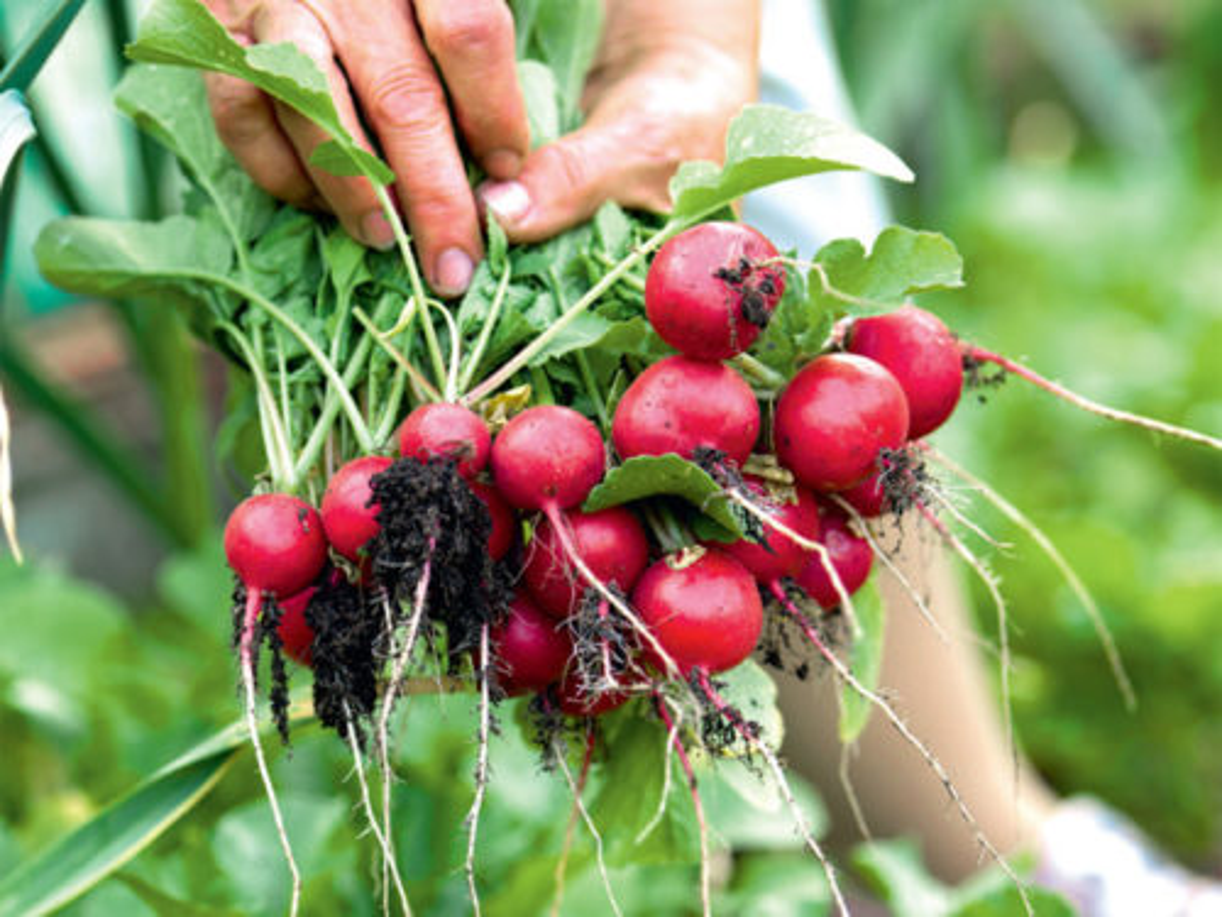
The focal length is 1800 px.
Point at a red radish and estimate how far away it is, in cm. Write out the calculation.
Position in the image: (712, 289)
Opposite edges: (665, 341), (761, 235)
Size in pixels = √((761 - 665)² + (341 - 235)²) = 143 px
Actual size ≈ 3.1 cm
Depth = focal length · actual size / size in pixels = 1800 · 3.1 / 143 = 39.0 cm
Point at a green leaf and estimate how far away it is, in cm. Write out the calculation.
Position in the image: (778, 157)
Opposite edges: (670, 182), (878, 143)
Size in pixels = √((878 - 670)² + (182 - 143)²) = 212 px
Actual size ≈ 4.8 cm
Depth = focal length · actual size / size in pixels = 1800 · 4.8 / 212 = 40.8 cm
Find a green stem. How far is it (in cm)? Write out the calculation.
Position in the image: (575, 311)
Opposite edges: (465, 404), (702, 213)
Size in pixels = √((702 - 465)² + (404 - 213)²) = 304 px
Actual size ≈ 7.2 cm
Depth = focal length · actual size / size in pixels = 1800 · 7.2 / 304 = 42.6 cm
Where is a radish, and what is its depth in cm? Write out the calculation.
Position in the image: (687, 412)
Opposite edges: (617, 414), (758, 409)
Size in pixels = √((758 - 617)² + (414 - 409)²) = 141 px
Actual size ≈ 3.2 cm
Depth = focal length · actual size / size in pixels = 1800 · 3.2 / 141 = 40.9 cm
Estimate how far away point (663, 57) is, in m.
0.506
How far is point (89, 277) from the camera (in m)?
0.470
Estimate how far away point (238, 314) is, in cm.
47.6
